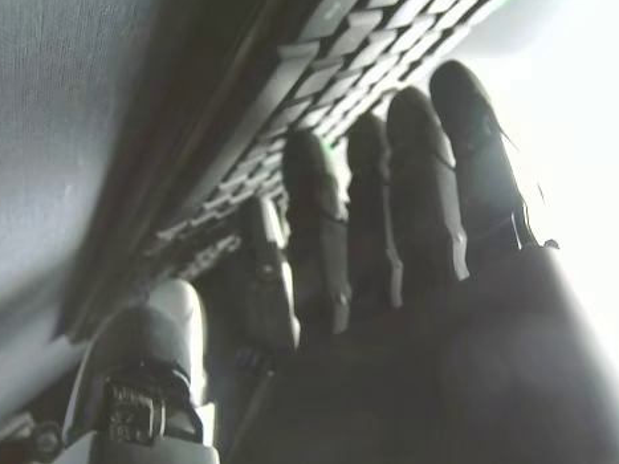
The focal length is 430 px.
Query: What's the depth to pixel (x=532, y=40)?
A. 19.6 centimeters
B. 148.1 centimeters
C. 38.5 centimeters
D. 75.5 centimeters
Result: C. 38.5 centimeters
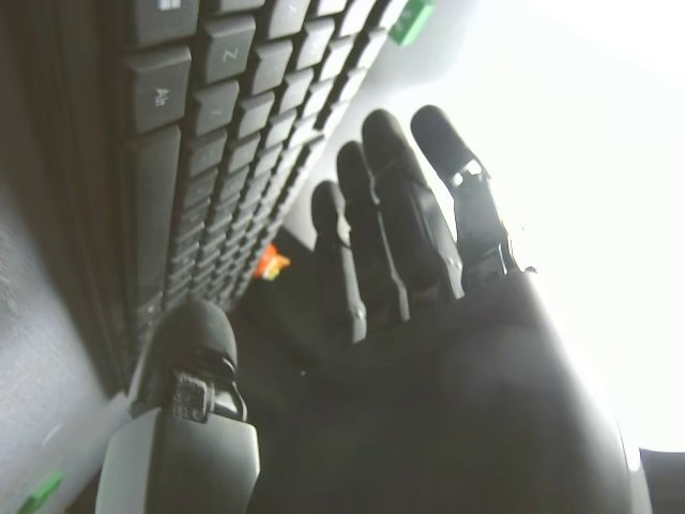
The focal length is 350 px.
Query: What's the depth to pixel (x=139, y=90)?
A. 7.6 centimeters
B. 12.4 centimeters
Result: A. 7.6 centimeters
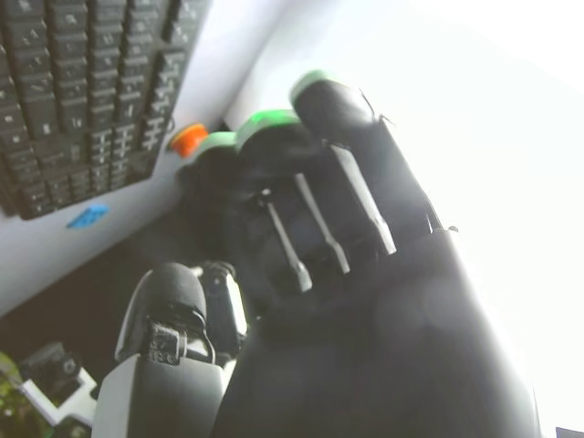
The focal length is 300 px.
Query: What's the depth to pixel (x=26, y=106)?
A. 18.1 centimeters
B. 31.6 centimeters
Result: A. 18.1 centimeters
